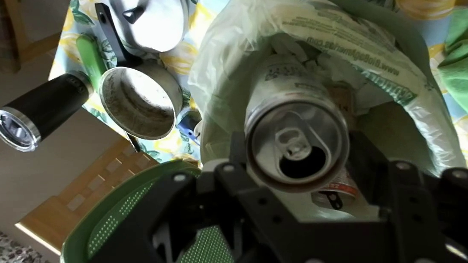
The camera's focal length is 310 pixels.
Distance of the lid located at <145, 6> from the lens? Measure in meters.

0.513 metres

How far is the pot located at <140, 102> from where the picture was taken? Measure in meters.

0.676 metres

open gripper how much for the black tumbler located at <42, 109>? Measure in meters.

0.087 metres

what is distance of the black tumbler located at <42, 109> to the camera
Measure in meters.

0.588 metres

